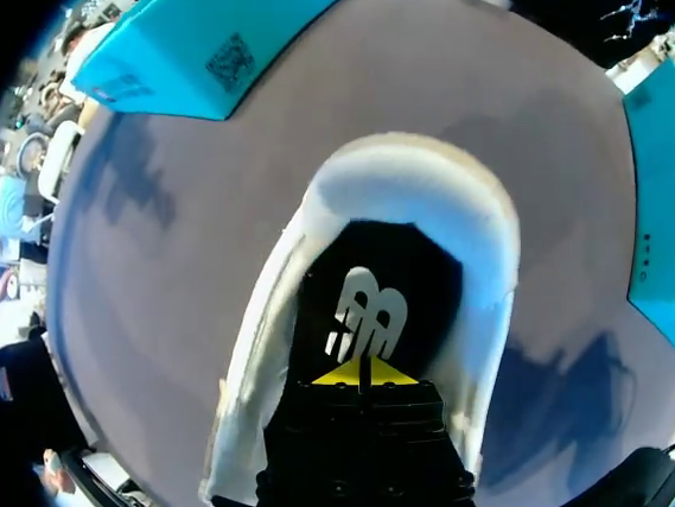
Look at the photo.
**Question:** In terms of depth, which comes first from the camera: the spot at 572,214 or the spot at 435,406?
**Answer:** the spot at 435,406

**Question:** Is the spot at 459,141 less than 9.9 inches away from where the picture was taken? True or false?
**Answer:** true

**Question:** What depth does the camera see the spot at 240,227 at in inches?
**Answer:** 6.8 inches

**Question:** How far is it from the spot at 435,406 over to the spot at 555,285 in inches?
**Answer:** 5.5 inches

**Question:** Give me the range from the camera to the spot at 555,285. Report lengths in inches.
**Answer:** 5.0 inches

**Question:** What's the camera depth reading for the spot at 332,125 in inches?
**Answer:** 6.6 inches

**Question:** Distance of the spot at 383,428 from the lens in inches?
**Answer:** 2.5 inches

**Question:** Find the distance between the spot at 240,227 and the spot at 572,214. Report lengths in inches.
**Answer:** 10.1 inches

